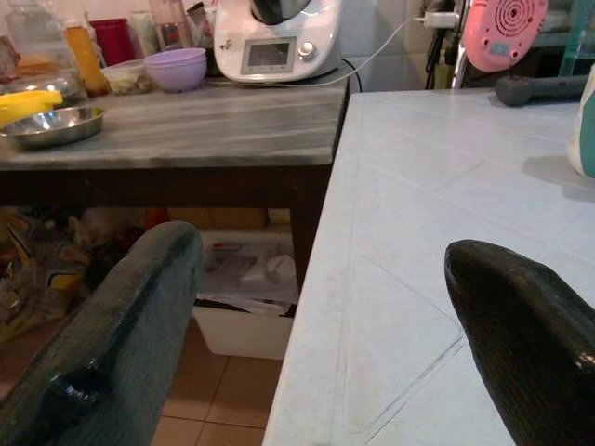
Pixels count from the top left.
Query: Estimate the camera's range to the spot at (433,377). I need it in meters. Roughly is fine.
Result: about 0.18 m
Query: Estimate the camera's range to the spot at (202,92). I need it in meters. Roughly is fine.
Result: about 0.83 m
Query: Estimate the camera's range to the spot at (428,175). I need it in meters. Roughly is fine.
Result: about 0.38 m
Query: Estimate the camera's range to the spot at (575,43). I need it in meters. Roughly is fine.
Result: about 0.61 m
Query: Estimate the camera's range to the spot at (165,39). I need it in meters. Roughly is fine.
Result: about 0.94 m
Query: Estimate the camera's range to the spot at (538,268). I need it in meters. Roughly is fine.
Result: about 0.08 m
